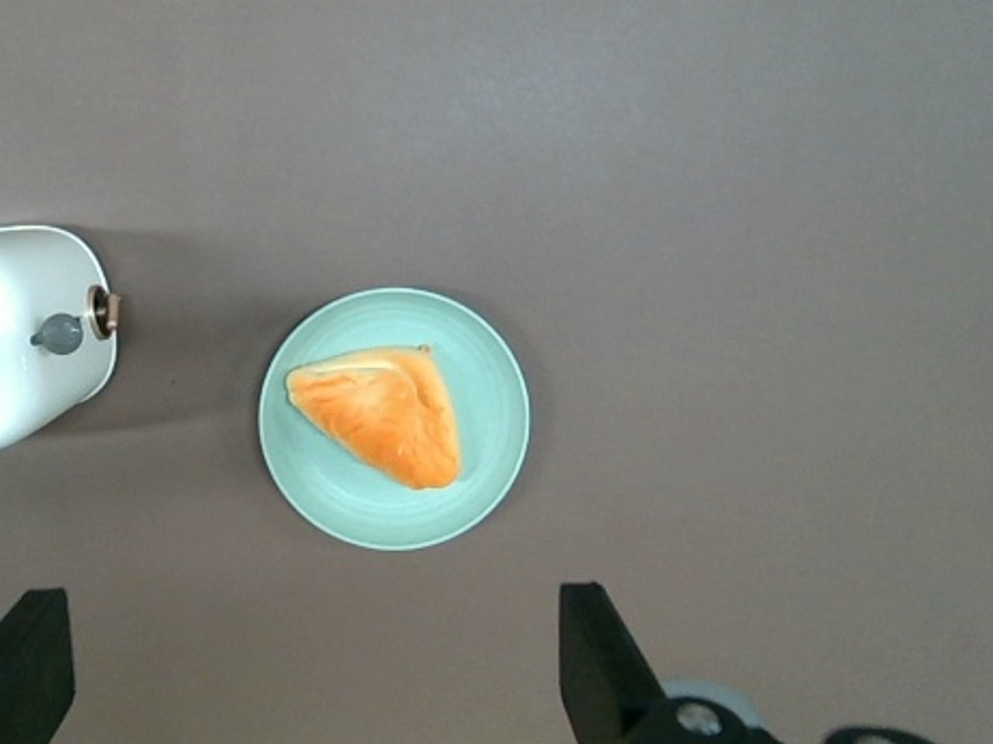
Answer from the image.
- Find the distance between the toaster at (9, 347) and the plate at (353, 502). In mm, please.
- About 282 millimeters.
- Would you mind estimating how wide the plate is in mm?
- About 200 millimeters.
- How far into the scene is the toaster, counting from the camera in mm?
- About 469 millimeters.
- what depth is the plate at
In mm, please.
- About 632 millimeters.
